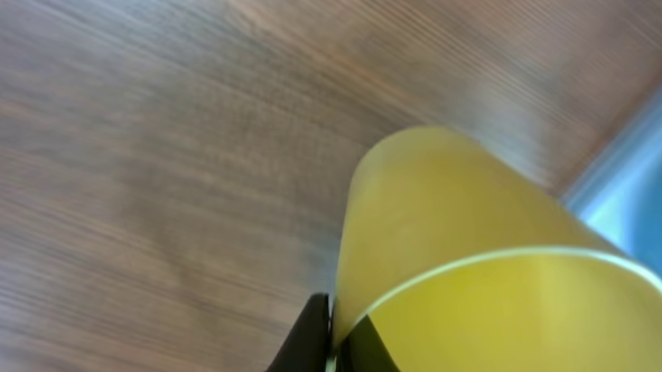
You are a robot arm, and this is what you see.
Input: distance camera the point at (66, 323)
Give it in millimetres. No need to be exact.
Output: 226 mm
Input: Report the depth value at the point at (220, 298). Give it in millimetres. No need to be exact.
Output: 234 mm
Input: So how far away from us is the point at (19, 164) in this picture? Give it in millimetres. No need to be exact.
Output: 181 mm
Input: Compute the depth of the point at (215, 291) in camera coordinates. Give it in millimetres. No need to be exact.
Output: 231 mm
Input: How far off is the point at (184, 253) from whoever took this picture? Give it in millimetres. No need to be exact.
Output: 216 mm
Input: Depth to the point at (287, 196), please. Give it in millimetres. No need to be exact.
Output: 209 mm
Input: How far back from the lens is the point at (223, 131)? Give it in millimetres. No need to be exact.
Output: 188 mm
